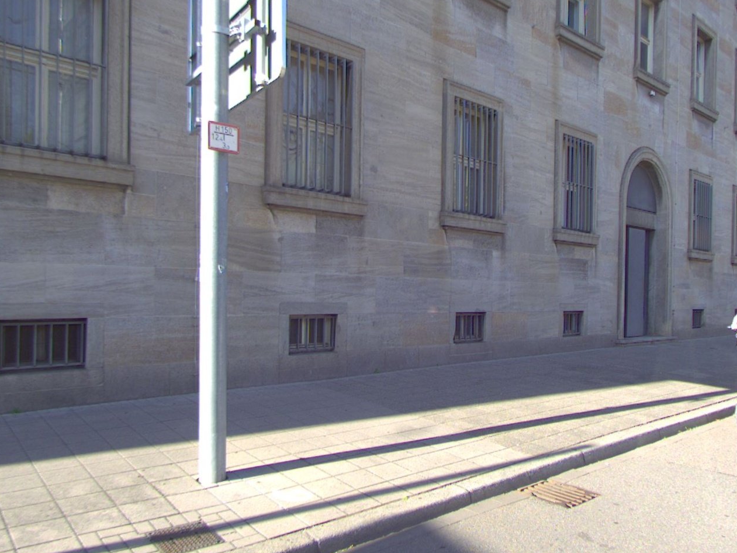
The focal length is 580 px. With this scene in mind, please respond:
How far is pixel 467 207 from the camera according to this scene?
33.8ft

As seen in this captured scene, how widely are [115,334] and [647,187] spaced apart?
13.4 meters

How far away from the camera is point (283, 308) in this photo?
7.85m

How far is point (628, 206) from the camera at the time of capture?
1381cm

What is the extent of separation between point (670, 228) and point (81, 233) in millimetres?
14286

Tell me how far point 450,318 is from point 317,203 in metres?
3.25

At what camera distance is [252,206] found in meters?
7.60

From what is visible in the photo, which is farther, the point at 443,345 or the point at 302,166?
the point at 443,345

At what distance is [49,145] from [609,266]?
11.4m

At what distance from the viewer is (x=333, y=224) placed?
8.40 metres

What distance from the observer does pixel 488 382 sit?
830 centimetres

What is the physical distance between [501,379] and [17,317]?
618 centimetres

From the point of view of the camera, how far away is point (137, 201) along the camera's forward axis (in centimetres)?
669

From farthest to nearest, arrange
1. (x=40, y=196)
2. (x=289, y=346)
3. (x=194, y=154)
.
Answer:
1. (x=289, y=346)
2. (x=194, y=154)
3. (x=40, y=196)

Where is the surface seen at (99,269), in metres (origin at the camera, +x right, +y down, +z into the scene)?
(-2.94, -0.07, 6.42)

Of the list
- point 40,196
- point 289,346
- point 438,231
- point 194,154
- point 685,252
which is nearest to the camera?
point 40,196

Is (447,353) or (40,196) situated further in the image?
(447,353)

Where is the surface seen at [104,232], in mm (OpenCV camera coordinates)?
(-2889, -457, 6444)

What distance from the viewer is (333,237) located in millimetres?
8379

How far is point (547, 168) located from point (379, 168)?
450 centimetres

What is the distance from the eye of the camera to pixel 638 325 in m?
14.7

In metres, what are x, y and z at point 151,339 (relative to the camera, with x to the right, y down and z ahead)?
(-2.50, 0.71, 6.76)

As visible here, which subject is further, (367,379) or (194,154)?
(367,379)
